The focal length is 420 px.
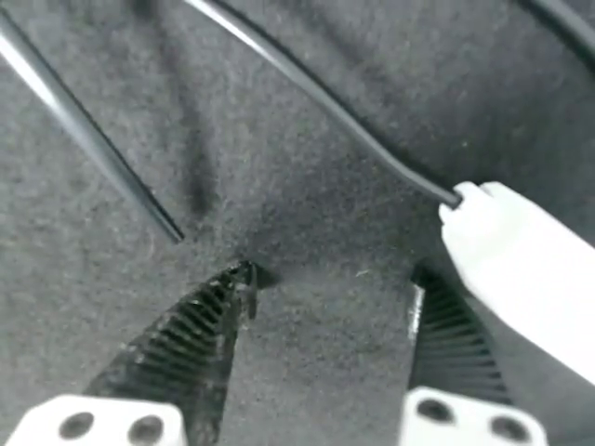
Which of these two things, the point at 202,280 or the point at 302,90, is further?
the point at 202,280

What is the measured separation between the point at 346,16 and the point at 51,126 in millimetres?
65

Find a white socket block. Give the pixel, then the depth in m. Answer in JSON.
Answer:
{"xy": [521, 270], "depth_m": 0.097}

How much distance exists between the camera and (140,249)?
0.110 metres

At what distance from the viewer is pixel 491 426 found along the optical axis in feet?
0.238

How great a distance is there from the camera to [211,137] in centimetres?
9.1

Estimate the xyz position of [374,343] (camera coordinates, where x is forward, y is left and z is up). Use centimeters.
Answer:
(13.0, -2.5, -3.9)

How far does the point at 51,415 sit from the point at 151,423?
0.017m

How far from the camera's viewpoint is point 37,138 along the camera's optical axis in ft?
0.304

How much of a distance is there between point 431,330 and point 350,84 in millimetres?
57

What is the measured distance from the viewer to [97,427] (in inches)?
2.83

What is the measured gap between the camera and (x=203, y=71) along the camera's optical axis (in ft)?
0.270

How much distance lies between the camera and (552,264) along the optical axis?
9.7 cm

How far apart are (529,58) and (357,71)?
3.3 centimetres

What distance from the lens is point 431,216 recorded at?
10.5 cm

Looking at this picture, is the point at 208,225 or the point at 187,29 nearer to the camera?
the point at 187,29

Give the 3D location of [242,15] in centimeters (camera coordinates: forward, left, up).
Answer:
(7.7, 0.9, 3.6)

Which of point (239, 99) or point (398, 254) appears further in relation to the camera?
point (398, 254)
